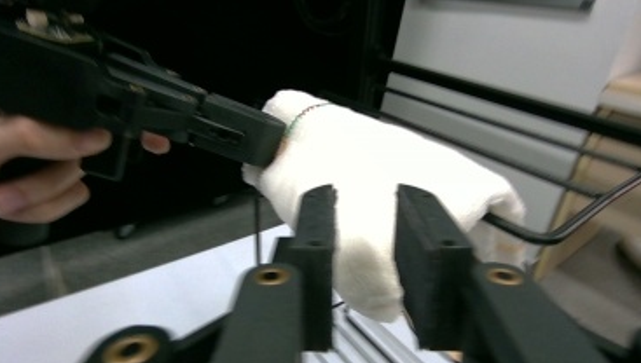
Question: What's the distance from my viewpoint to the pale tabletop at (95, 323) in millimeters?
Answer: 403 mm

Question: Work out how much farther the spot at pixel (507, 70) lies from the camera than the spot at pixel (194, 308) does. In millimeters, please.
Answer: 818 mm

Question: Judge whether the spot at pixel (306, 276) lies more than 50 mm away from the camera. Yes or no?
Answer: yes

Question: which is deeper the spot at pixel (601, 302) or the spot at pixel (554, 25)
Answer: the spot at pixel (601, 302)

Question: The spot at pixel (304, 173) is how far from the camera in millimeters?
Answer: 172 mm

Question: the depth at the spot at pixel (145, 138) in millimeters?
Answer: 192 mm

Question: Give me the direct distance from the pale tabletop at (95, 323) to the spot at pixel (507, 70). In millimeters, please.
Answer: 1314 mm

